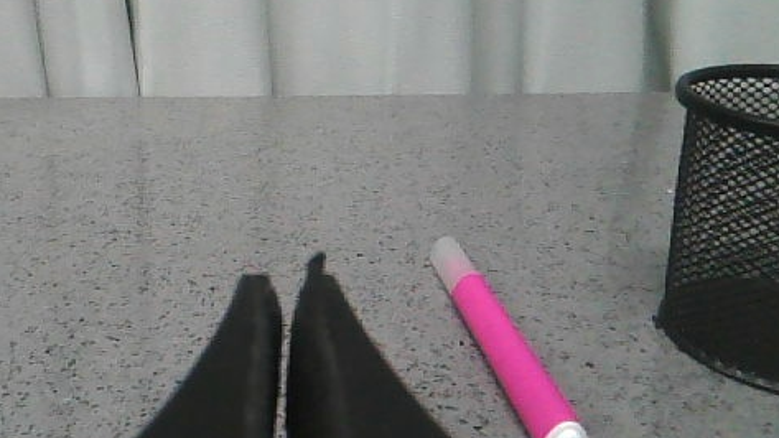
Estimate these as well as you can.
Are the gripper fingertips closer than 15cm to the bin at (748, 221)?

no

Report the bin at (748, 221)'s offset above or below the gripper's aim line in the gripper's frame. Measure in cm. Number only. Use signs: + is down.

6.4

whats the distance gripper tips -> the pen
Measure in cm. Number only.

19.3

